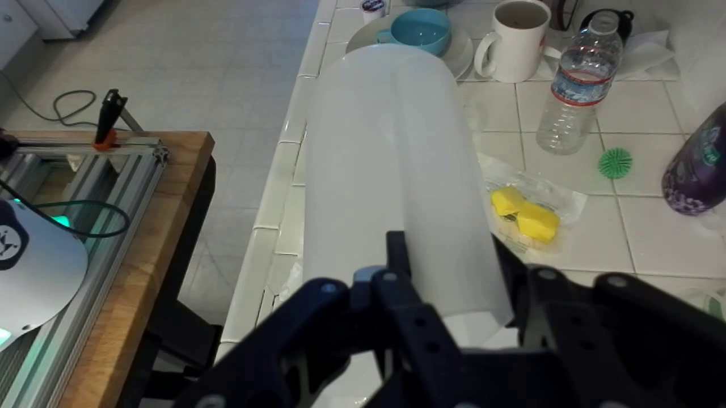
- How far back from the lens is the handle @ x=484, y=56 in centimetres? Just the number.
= 65.9
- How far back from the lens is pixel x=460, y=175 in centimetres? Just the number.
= 16.7
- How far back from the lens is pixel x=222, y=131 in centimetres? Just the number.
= 210.2
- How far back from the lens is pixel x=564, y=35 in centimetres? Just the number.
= 70.6
